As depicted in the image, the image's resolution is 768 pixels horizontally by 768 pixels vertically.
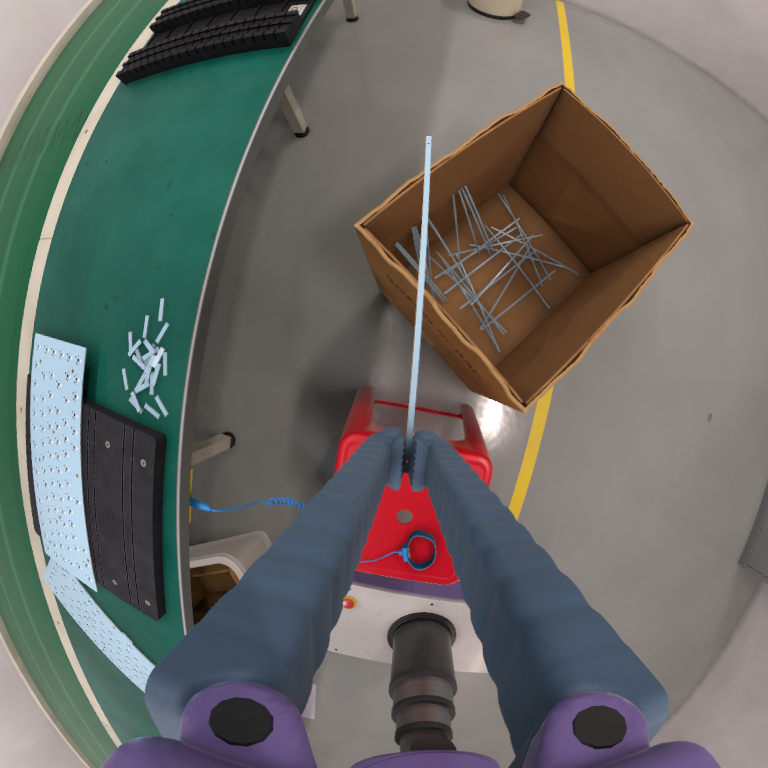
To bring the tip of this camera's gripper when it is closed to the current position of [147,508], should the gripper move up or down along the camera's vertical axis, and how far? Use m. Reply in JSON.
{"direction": "down", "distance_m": 0.062}

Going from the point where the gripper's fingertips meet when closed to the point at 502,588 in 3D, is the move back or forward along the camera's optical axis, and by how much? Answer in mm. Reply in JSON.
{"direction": "back", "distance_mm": 213}

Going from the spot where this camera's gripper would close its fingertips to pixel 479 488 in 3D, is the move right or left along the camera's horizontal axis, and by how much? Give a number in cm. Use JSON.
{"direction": "right", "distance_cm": 2.8}

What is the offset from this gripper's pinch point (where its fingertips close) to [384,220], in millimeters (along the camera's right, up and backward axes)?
(-19, 343, -264)

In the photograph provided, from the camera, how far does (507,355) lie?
98.1 centimetres

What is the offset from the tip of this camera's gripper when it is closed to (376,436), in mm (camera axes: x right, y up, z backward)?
(-26, 20, 10)

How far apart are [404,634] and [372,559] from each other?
1.278 feet

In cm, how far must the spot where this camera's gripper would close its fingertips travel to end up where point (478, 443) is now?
37.1

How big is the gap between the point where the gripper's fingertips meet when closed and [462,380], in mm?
719

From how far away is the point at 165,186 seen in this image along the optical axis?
0.930ft

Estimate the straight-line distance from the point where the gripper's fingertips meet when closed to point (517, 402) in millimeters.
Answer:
292

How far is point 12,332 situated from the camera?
1.055ft

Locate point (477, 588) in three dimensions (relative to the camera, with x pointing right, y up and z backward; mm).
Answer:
(31, -68, -101)

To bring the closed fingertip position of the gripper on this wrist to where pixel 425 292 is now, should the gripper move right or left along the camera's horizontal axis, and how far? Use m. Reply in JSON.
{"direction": "right", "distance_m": 0.043}

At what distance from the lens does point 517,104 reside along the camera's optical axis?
0.944 meters

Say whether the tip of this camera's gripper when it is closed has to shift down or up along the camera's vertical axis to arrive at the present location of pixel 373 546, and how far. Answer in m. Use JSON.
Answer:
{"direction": "down", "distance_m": 0.229}

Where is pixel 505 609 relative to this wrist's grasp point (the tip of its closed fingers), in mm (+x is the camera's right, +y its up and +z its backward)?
(12, 4, 220)

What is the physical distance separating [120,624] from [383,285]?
34.22 inches

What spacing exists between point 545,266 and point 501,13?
1273mm

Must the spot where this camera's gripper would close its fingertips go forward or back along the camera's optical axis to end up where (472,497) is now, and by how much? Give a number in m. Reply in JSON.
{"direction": "back", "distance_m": 0.143}
